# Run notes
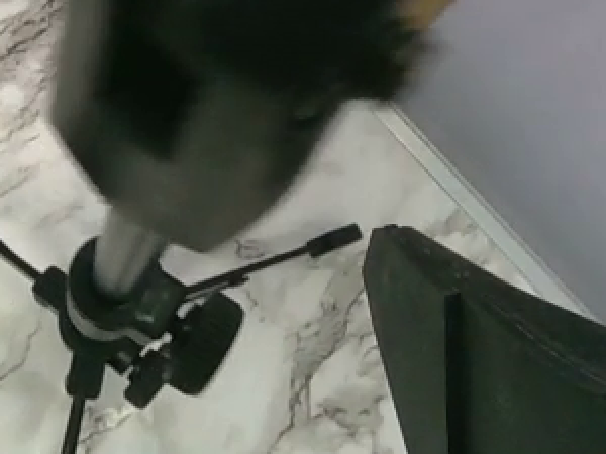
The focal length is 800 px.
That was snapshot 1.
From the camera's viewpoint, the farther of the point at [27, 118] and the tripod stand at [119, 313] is the point at [27, 118].
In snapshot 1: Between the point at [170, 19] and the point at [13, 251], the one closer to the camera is the point at [170, 19].
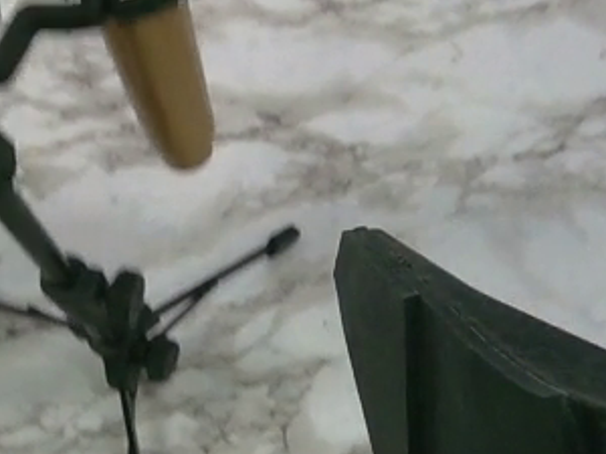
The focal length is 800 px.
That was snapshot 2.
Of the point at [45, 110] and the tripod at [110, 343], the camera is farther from the point at [45, 110].
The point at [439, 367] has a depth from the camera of 10.1 cm.
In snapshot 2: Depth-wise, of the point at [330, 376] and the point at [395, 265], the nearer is the point at [395, 265].
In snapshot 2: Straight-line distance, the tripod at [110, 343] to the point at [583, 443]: 31.0 cm.
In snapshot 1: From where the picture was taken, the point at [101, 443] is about 29.5 cm away.
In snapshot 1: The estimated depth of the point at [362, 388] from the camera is 32.9 cm.
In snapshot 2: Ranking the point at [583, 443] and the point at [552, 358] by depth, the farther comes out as the point at [552, 358].
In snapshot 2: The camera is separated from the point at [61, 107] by 49.2 cm.
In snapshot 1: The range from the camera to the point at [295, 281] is 33.0 cm.
